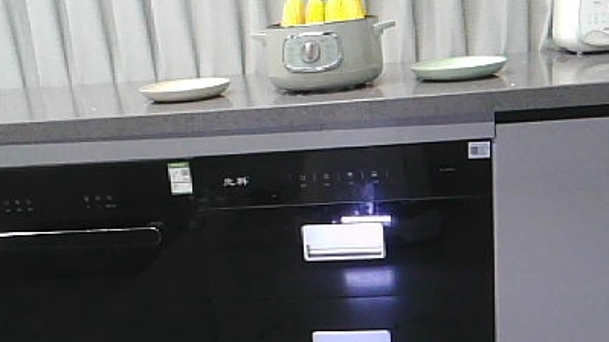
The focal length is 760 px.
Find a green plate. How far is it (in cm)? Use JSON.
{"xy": [461, 66], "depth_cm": 149.0}
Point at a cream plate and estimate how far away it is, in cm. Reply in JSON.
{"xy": [185, 89], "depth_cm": 156.6}
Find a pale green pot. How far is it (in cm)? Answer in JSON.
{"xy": [322, 57], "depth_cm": 147.0}
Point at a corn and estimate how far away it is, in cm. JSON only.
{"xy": [318, 8], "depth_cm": 163.6}
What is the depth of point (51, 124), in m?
1.49
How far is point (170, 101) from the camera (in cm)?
159.2
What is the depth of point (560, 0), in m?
1.74
